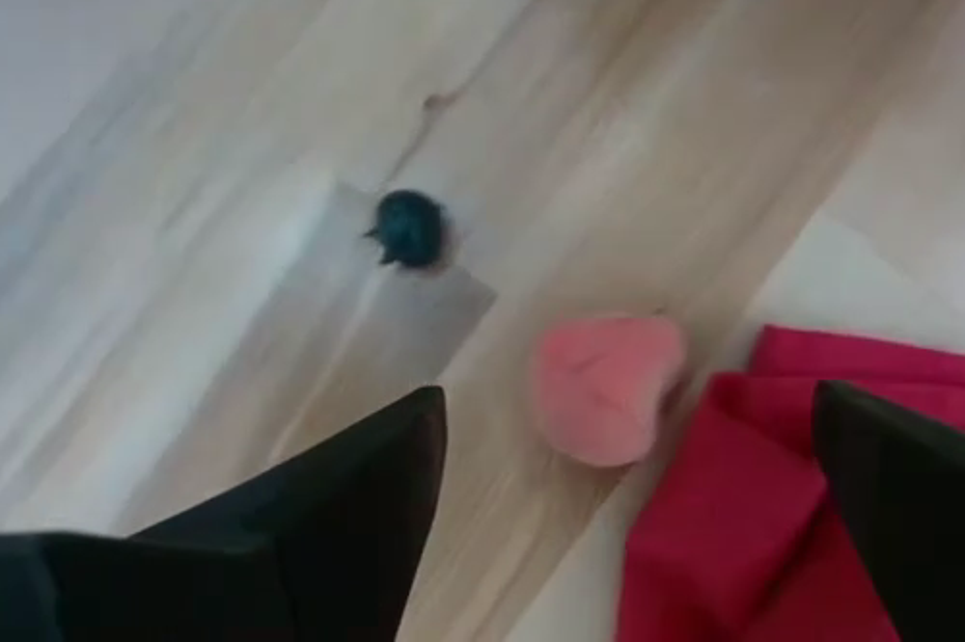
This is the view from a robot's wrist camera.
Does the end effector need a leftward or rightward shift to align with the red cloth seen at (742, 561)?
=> Right, judging by the image.
